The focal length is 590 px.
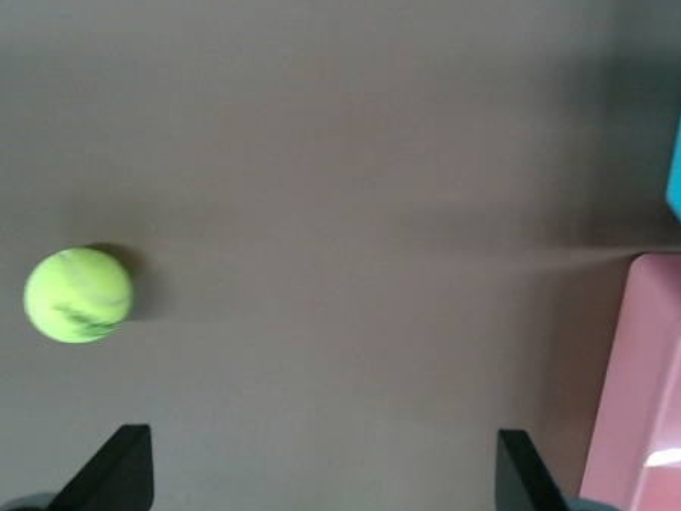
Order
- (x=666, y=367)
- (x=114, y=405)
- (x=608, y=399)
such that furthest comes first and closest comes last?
(x=114, y=405) → (x=608, y=399) → (x=666, y=367)

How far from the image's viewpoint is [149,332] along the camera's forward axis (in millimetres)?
479

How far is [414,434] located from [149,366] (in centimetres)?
23.0

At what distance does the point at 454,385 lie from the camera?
48.0cm

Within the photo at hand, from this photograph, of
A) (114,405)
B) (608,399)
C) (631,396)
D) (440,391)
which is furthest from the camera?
(114,405)

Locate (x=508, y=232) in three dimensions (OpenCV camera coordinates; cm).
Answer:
(12.0, -1.6, 41.2)

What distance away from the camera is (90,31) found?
37.2 cm

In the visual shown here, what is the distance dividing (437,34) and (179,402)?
1.192 ft

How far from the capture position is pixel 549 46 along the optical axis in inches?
13.83

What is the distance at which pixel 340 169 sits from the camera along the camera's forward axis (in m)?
0.401

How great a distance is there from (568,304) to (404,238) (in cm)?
13.5

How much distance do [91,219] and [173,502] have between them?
0.295m

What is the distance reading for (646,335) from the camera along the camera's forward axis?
37.1 cm

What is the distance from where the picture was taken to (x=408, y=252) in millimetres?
426

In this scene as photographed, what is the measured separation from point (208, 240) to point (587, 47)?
0.288 meters

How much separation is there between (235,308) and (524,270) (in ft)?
0.723

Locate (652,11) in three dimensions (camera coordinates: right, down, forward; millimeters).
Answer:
(188, -147, 336)

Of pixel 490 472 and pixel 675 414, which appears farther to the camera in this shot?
pixel 490 472

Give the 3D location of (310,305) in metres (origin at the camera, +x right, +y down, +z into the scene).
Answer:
(-0.023, 0.038, 0.455)

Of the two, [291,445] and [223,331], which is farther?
[291,445]

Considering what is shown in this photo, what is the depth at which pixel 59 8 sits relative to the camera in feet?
1.202

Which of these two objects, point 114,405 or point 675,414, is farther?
point 114,405

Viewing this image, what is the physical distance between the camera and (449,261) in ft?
1.400
